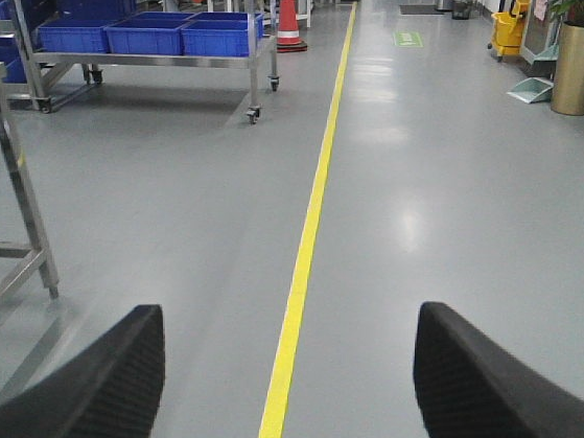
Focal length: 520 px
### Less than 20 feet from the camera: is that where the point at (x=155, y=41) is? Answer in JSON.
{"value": true}

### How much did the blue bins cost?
I can't tell their price from the photo.

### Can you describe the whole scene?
A shiny grey floor stretches away from the camera, split by a long yellow line. On the left are metal frames, one on wheels with blue bins on it, and in the background there is an orange cone and something yellow near the top right. Two dark gripper fingers stick up from the bottom of the view.

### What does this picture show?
It shows a smooth grey floor with a yellow line running along it, metal-framed racks and blue bins to the left, and two dark gripper fingers at the bottom edge.

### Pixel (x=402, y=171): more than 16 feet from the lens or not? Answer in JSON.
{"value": false}

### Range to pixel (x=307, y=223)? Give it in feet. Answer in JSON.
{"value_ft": 7.6}

